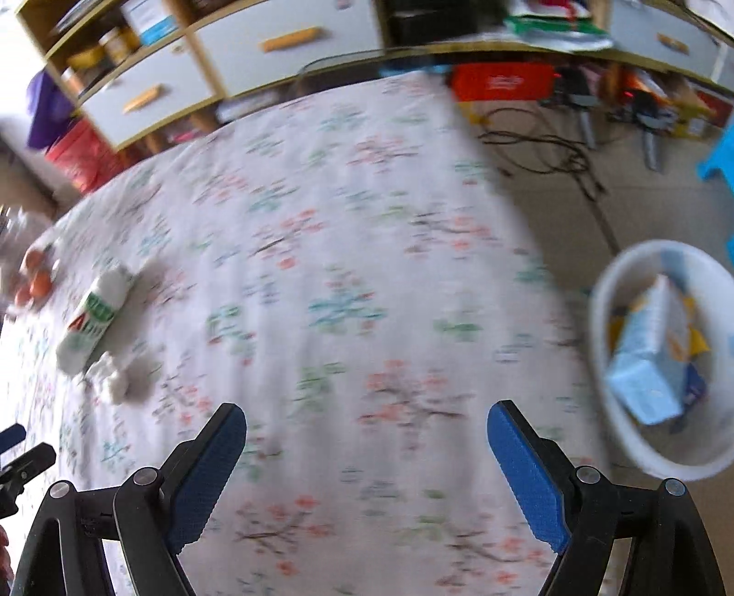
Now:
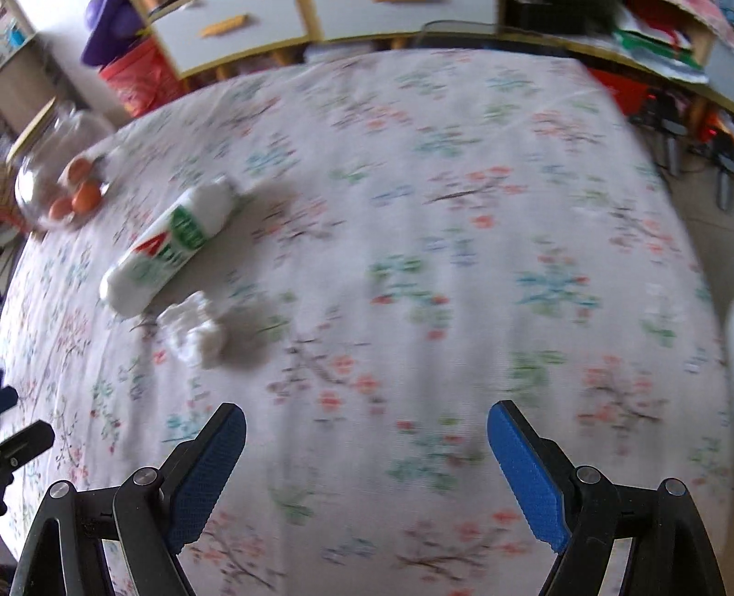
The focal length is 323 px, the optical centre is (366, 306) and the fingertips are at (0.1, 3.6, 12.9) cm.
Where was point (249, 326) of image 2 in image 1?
[143, 372]
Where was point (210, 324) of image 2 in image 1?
[116, 374]
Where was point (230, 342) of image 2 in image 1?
[130, 385]
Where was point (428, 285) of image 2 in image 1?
[243, 324]
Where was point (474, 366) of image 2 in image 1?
[271, 383]
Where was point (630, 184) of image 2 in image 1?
[442, 186]
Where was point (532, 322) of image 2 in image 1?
[319, 341]
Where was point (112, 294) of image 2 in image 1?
[59, 360]
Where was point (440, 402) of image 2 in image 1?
[250, 412]
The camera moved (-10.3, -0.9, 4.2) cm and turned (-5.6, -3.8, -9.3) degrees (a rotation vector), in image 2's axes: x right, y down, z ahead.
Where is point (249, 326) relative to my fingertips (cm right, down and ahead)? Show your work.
Same point in image 1: (143, 372)
Lens distortion: too large to triangulate
Depth by eye ≈ 18.7 cm
Right of the camera ≈ -7.1 cm
Down from the camera ≈ 1.2 cm
From the fingertips = (right, down, depth) − fingertips = (-7.1, 1.2, 18.7) − (0.1, 3.6, 12.9) = (-7.2, -2.4, 5.8) cm
Would closing now pinch that exact spot? no
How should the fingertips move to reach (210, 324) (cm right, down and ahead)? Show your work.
Same point in image 1: (116, 374)
Lens distortion: too large to triangulate
Depth by eye ≈ 17.1 cm
Right of the camera ≈ -9.0 cm
Down from the camera ≈ 1.1 cm
From the fingertips = (right, down, depth) − fingertips = (-9.0, 1.1, 17.1) − (0.1, 3.6, 12.9) = (-9.1, -2.5, 4.2) cm
Would closing now pinch that exact spot? no
